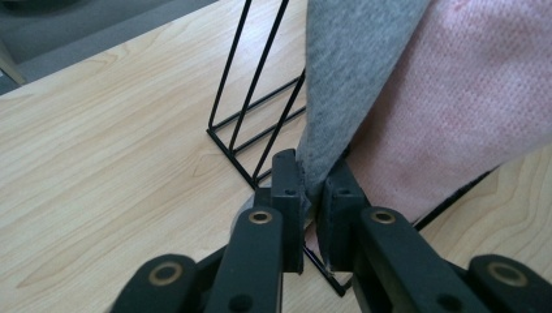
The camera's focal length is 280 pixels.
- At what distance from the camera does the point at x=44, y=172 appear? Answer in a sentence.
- The camera is 21.8 centimeters from the point at x=44, y=172.
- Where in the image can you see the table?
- x=98, y=157
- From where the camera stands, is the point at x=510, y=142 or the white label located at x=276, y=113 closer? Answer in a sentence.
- This image doesn't seem to have a white label in it.
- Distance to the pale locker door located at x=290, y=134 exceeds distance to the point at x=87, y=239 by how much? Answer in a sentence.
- I don't see the pale locker door anywhere in the frame.
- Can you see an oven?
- No.
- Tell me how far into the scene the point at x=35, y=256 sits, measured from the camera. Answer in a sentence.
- It's 18.6 centimeters away.
